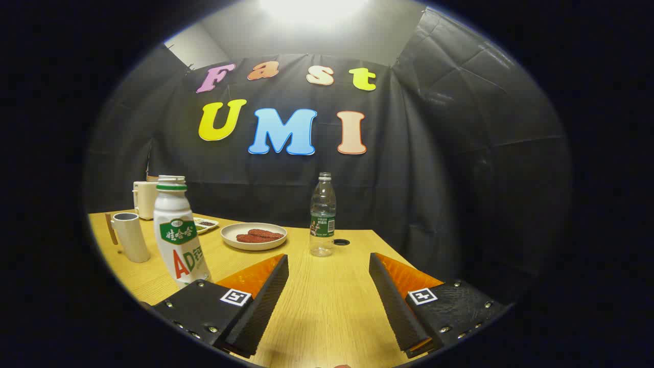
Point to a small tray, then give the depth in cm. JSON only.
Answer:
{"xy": [206, 224], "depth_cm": 49.3}

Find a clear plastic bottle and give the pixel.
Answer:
(323, 214)

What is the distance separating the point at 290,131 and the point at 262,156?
217 mm

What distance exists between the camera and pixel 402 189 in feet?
2.646

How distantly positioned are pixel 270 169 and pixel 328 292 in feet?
2.476

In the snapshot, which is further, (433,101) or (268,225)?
(433,101)

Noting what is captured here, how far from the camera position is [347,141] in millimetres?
882

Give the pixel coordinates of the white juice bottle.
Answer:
[178,230]

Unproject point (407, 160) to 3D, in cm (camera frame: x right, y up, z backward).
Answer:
(40.4, 18.3, -80.6)

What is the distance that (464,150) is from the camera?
0.522m

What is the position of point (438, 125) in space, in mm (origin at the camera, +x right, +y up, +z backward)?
(531, 371, -649)

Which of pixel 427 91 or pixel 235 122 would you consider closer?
pixel 427 91

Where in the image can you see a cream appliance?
[145, 199]

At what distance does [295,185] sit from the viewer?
850mm

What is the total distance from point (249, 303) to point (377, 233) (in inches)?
34.66

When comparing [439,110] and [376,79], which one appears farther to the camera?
[376,79]

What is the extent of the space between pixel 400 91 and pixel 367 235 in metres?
1.009

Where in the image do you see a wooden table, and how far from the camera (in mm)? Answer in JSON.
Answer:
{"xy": [317, 306], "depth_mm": 189}

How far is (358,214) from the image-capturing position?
0.890m

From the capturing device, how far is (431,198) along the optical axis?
68.7cm

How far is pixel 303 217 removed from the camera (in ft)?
2.808

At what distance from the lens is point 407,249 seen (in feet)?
2.421
